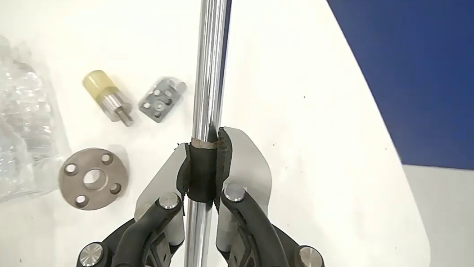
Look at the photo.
[request] Compared with the spot now at the image centre, does the yellow-capped threaded stud slip out of the picture later or earlier when the camera turns right?
[reply] earlier
[request] If pixels are streamed from the bottom row upward, does the yellow-capped threaded stud arrive after the round steel flange?
[reply] yes
